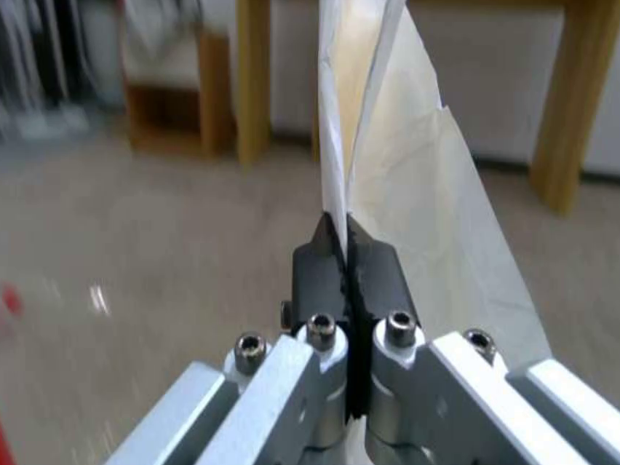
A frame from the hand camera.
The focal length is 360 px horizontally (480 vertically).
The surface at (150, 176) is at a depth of 154.5 centimeters.
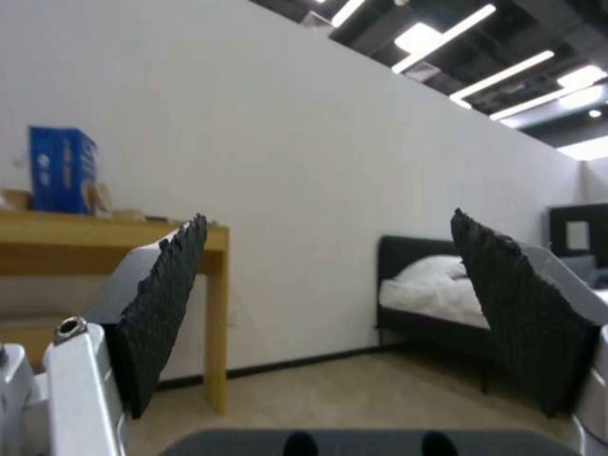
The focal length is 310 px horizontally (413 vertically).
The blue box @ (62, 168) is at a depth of 142.0 centimeters.
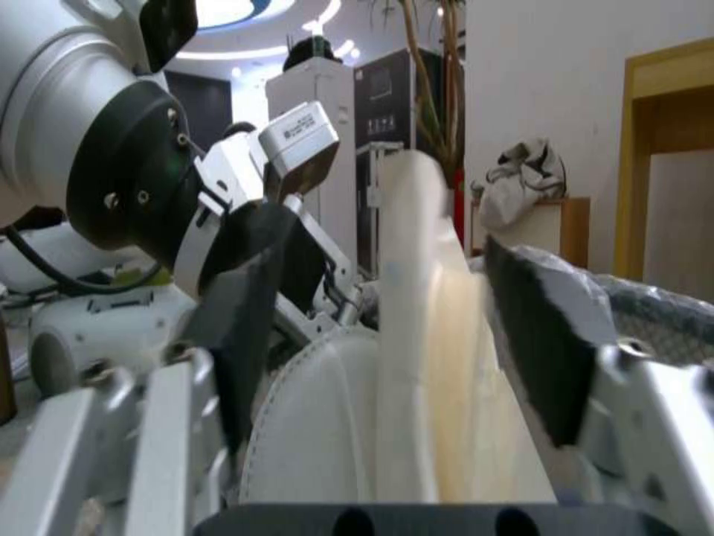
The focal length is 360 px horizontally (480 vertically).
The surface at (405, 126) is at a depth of 291.2 centimeters.
